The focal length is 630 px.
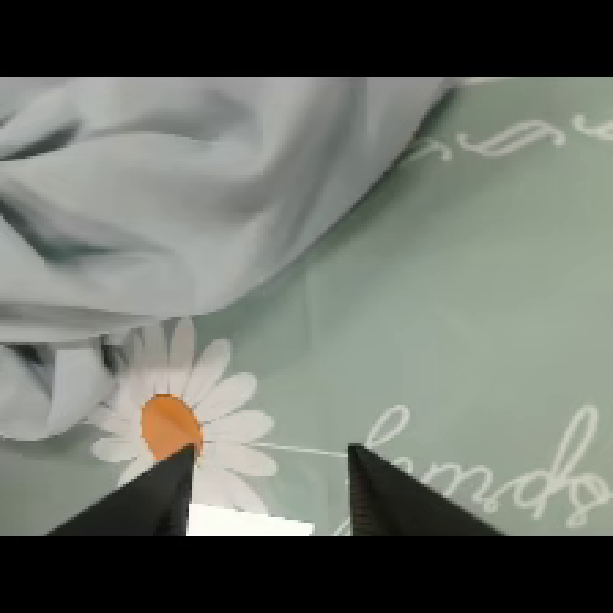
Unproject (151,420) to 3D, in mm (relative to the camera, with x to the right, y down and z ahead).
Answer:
(-59, 41, 325)

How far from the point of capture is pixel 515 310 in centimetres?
21.7

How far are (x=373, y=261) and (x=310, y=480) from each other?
0.341 feet

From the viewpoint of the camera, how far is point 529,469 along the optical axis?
22.8 cm

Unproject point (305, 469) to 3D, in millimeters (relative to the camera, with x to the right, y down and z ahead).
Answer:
(17, 58, 281)

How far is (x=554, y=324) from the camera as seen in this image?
0.694 feet

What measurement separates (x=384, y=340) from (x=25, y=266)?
168 millimetres

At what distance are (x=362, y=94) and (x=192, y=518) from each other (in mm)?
220

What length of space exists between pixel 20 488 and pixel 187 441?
147mm

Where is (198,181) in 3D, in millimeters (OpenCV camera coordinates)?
(-28, -67, 263)

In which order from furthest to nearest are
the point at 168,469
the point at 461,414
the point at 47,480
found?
the point at 47,480 > the point at 461,414 > the point at 168,469

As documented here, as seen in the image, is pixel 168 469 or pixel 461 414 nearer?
pixel 168 469

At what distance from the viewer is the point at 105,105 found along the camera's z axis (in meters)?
0.272

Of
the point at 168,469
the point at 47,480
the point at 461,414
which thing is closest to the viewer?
the point at 168,469

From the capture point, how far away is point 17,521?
41.0 cm

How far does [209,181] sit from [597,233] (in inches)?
5.81

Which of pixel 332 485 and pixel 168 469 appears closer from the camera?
pixel 168 469

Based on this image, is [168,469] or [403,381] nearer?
[168,469]

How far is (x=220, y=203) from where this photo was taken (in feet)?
0.871

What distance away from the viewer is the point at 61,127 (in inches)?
11.26

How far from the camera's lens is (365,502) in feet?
0.570

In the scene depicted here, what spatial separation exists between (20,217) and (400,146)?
0.600 ft

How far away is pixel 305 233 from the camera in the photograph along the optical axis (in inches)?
9.92
